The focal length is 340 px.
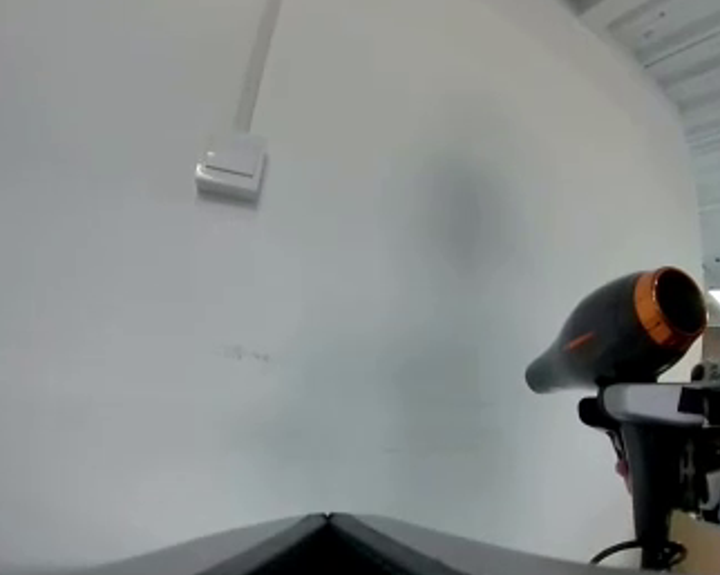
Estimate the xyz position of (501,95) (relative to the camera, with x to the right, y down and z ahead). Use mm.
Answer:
(332, -461, 747)

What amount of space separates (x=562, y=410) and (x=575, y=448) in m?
0.140

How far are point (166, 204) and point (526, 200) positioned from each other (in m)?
0.703

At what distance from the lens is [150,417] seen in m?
0.391

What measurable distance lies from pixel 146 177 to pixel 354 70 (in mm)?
407

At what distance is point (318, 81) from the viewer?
0.561m

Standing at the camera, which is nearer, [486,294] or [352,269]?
[352,269]

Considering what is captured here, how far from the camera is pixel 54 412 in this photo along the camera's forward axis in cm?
33.8

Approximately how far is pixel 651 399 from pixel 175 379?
20.36 inches

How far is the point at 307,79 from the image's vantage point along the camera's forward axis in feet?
1.813

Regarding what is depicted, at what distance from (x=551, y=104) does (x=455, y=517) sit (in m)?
1.046

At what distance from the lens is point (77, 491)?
1.074 feet

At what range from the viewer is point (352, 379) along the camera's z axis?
20.25 inches

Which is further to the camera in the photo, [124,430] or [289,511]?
[289,511]

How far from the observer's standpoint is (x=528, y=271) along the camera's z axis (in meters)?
0.702

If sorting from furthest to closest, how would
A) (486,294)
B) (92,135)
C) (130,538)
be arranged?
(486,294)
(92,135)
(130,538)

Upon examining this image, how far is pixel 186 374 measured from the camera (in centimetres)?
42.0

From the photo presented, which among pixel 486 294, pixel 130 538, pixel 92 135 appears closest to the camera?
pixel 130 538

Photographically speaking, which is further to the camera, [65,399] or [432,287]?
[432,287]

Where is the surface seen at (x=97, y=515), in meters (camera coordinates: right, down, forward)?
(-0.381, 0.313, 0.331)

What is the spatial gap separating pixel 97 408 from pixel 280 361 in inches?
10.68

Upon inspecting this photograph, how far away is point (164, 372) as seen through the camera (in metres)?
0.408

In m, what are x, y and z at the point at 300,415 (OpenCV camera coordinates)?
(-0.089, 0.190, 0.474)
